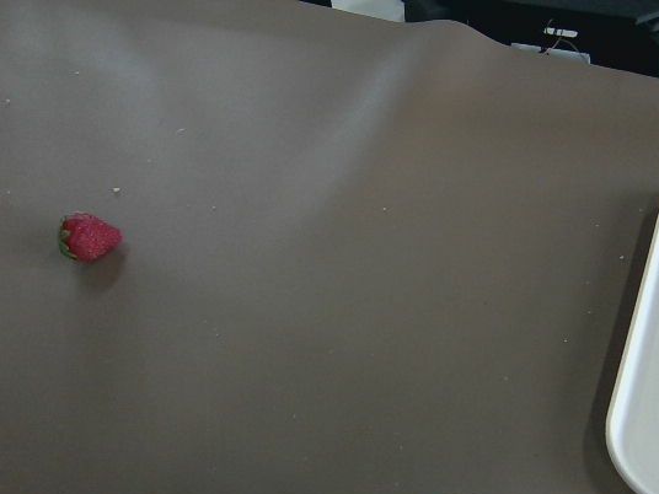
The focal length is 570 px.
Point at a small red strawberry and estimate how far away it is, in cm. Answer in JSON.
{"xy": [86, 239], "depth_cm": 36.3}
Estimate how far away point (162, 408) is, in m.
0.314
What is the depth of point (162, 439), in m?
0.303
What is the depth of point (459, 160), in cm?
40.9
